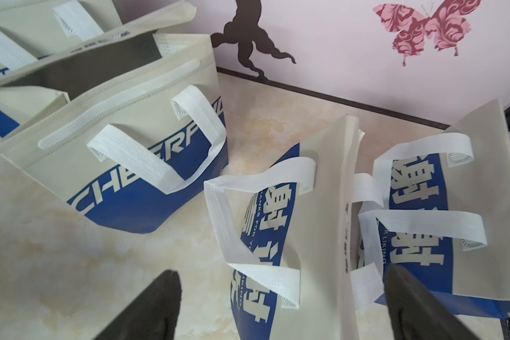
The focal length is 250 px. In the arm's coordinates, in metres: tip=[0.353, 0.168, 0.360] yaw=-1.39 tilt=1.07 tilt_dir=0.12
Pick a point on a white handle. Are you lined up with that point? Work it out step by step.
White handle: at (280, 278)
Where the gripper would land if it went straight down: (264, 308)
Error right in the picture ≈ 0.009 m
Error up in the picture ≈ 0.018 m
Picture right, in the arm's axes = (cos(yaw), sin(yaw)) = (cos(-1.39), sin(-1.39)) = (0.180, -0.984)
Picture up, in the arm's axes = (-sin(yaw), cos(yaw)) = (0.984, 0.180)
Move = error right · picture right + error up · picture up = 0.009 · (0.180, -0.984) + 0.018 · (0.984, 0.180) = (0.019, -0.006) m
Goal = tip + move = (0.353, 0.168) + (0.019, -0.006) = (0.372, 0.162) m
Distance to move = √(0.019² + (-0.006)²) = 0.01992 m
Lined up (within 0.02 m)? 0.01992 < 0.02, so yes
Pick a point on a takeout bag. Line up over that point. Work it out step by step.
Takeout bag: at (11, 16)
Where the gripper would land if it went straight down: (264, 308)
Error right in the picture ≈ -0.276 m
Error up in the picture ≈ 0.228 m
Picture right, in the arm's axes = (cos(yaw), sin(yaw)) = (cos(-1.39), sin(-1.39)) = (0.180, -0.984)
Picture up, in the arm's axes = (-sin(yaw), cos(yaw)) = (0.984, 0.180)
Move = error right · picture right + error up · picture up = -0.276 · (0.180, -0.984) + 0.228 · (0.984, 0.180) = (0.175, 0.313) m
Goal = tip + move = (0.353, 0.168) + (0.175, 0.313) = (0.528, 0.481) m
Distance to move = √(0.175² + 0.313²) = 0.359 m
Already lined up (within 0.02 m)? 0.359 ≥ 0.02, so no
